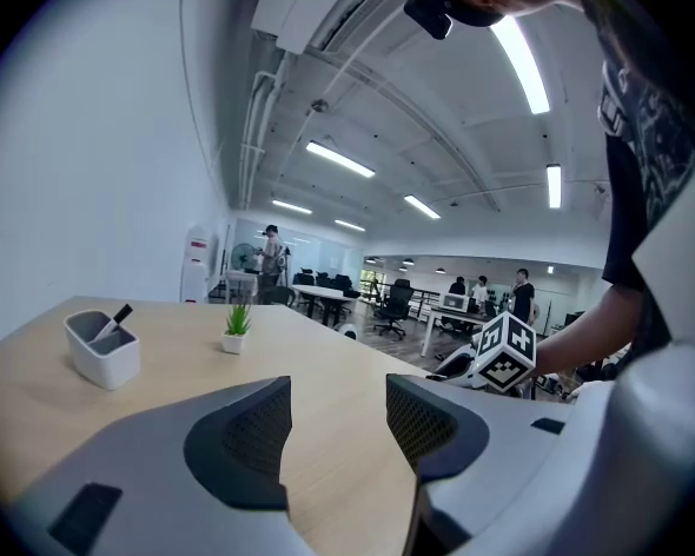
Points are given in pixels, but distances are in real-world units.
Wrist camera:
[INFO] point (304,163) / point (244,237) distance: 2.77m
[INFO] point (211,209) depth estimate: 2.67m
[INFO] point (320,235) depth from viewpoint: 5.47m
